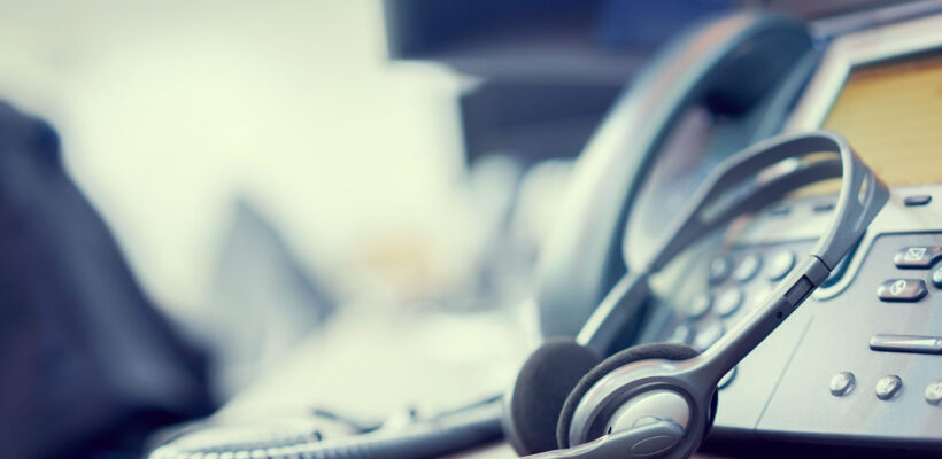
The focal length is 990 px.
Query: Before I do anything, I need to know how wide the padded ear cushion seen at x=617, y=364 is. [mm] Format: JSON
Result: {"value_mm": 46}
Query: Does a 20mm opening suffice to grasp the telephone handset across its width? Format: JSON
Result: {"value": false}
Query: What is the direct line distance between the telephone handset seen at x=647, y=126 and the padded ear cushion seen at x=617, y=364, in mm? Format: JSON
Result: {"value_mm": 164}
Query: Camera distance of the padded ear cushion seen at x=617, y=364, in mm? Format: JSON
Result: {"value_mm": 306}
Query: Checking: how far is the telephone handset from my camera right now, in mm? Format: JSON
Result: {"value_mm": 441}
